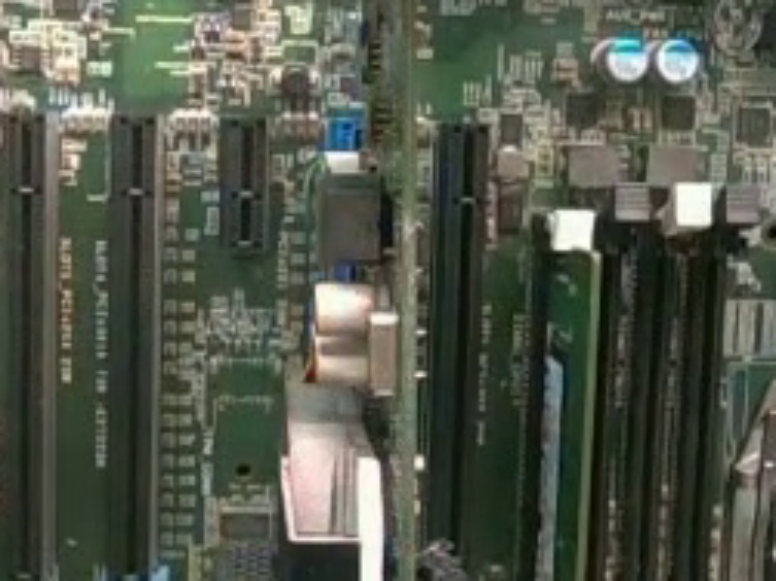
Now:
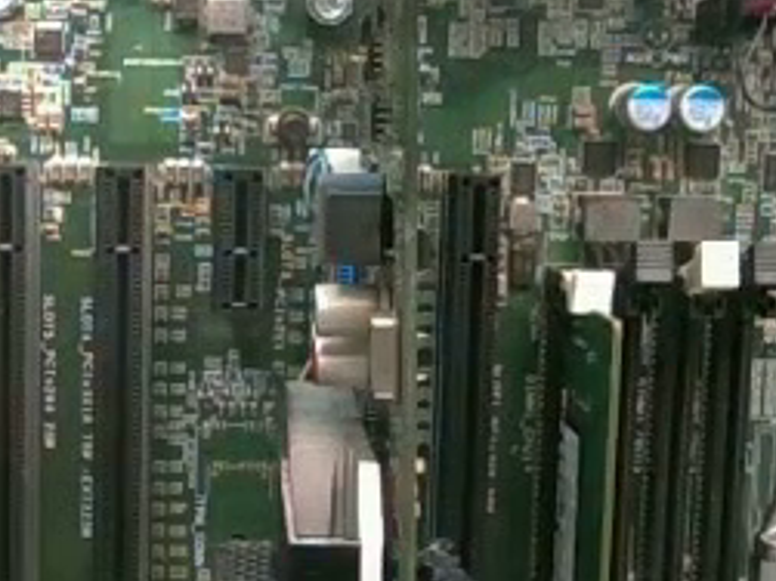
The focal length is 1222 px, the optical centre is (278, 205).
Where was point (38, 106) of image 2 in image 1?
[56, 60]
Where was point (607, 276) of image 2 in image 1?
[587, 214]
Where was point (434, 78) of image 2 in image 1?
[427, 35]
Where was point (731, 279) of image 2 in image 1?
[704, 219]
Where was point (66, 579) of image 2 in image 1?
[81, 506]
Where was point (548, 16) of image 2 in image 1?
out of view
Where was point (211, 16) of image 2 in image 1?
out of view
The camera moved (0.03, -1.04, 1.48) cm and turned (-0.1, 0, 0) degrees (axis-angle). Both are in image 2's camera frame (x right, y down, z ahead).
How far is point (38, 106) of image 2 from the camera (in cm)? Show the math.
Same point in image 1: (56, 60)
Lens distortion: small
With the camera's turn undone = (56, 60) rotated by (0.1, 0, 0) degrees = (56, 58)
Disparity in y = 58 - 106 = -48 px
Pixels from centre = 58 - 205 = -147 px
Depth = (focal length × move down - pixels from centre × move ahead) / disparity = (1222 × (-1.04) - (-147) × 1.48) / (-48) = (-1270.88 - (-217.56)) / (-48) = -1053.32 / (-48) = 21.9 cm
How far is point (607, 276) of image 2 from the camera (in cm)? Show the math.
Same point in image 1: (587, 214)
Lens distortion: small
With the camera's turn undone = (587, 214) rotated by (0.1, 0, 0) degrees = (587, 212)
Disparity in y = 212 - 276 = -64 px
Pixels from centre = 212 - 205 = 7 px
Depth = (focal length × move down - pixels from centre × move ahead) / disparity = (1222 × (-1.04) - 7 × 1.48) / (-64) = (-1270.88 - 10.36) / (-64) = -1281.24 / (-64) = 20.0 cm
